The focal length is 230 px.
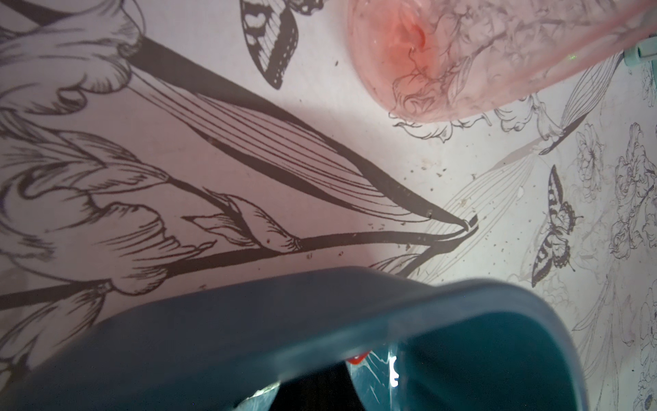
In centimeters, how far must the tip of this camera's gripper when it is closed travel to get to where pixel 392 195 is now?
6.8

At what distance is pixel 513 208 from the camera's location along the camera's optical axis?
0.508 ft

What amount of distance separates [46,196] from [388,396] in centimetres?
15.0

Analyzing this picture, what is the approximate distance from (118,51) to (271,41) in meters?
0.050

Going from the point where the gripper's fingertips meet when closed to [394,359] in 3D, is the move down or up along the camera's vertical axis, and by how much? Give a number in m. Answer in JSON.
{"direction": "down", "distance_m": 0.019}

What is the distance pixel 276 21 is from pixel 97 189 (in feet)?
0.275

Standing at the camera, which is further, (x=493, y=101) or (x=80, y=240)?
(x=493, y=101)

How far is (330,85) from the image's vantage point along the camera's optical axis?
0.328 ft

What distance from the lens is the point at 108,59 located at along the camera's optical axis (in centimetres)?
7.1

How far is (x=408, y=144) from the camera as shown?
0.118 meters

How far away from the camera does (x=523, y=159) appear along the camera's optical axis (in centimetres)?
15.8

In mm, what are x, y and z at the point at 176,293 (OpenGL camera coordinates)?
(-48, -29, -79)

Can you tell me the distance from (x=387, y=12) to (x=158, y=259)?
0.135m

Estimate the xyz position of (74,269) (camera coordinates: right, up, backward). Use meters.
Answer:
(-0.073, -0.019, -0.069)

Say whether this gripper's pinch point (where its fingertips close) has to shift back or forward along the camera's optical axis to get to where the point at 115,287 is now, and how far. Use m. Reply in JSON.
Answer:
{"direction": "back", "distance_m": 0.022}

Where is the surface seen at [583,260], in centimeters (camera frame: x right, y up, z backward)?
(22.8, -4.7, -19.7)

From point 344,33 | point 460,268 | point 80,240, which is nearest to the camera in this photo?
point 80,240

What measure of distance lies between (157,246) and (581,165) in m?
0.299

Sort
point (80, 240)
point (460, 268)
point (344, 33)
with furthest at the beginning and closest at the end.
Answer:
point (460, 268) > point (344, 33) > point (80, 240)

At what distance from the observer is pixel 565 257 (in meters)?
0.184

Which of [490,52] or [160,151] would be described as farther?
[490,52]

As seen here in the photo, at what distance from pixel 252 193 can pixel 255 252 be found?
0.069 feet

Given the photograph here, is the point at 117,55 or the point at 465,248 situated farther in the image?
the point at 465,248

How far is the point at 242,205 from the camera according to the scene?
87 mm

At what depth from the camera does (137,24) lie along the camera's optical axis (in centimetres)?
7.4

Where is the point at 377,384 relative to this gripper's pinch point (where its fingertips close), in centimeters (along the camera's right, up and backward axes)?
(2.8, -2.9, -1.2)

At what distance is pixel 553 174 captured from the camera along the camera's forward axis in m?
0.175
